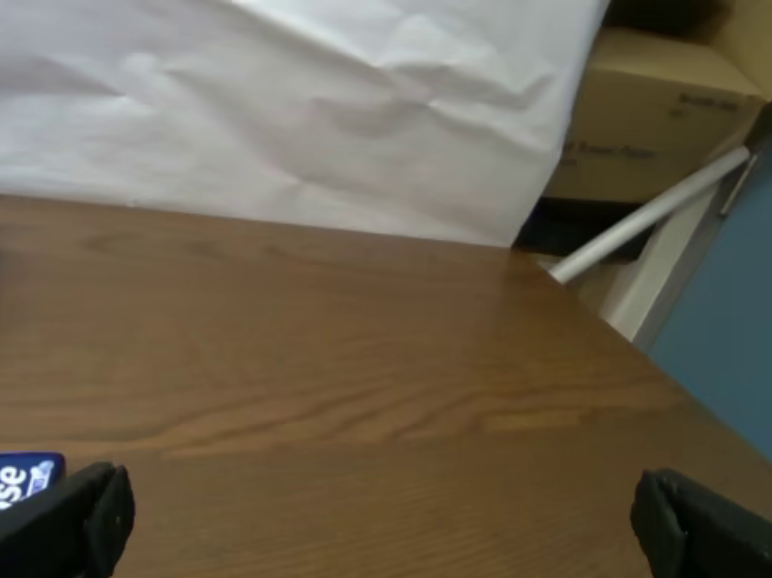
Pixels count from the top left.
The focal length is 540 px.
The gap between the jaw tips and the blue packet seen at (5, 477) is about 23.4 cm.
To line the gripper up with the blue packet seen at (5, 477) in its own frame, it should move 17.7 cm to the left and 11.3 cm down.
